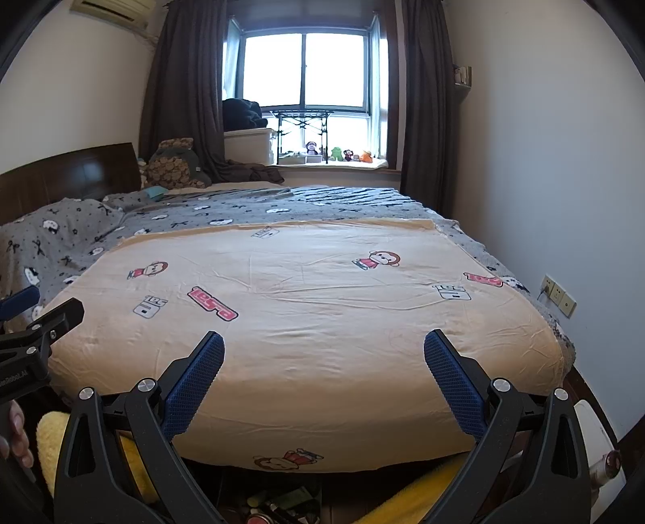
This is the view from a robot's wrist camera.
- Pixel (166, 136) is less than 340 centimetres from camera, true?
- Yes
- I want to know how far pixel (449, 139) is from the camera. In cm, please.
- 156 centimetres
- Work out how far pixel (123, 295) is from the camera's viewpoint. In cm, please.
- 42 centimetres
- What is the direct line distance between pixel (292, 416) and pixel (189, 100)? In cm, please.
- 210 centimetres
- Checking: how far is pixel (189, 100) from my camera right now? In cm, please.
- 140 centimetres
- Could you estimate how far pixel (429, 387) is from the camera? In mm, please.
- 264 millimetres
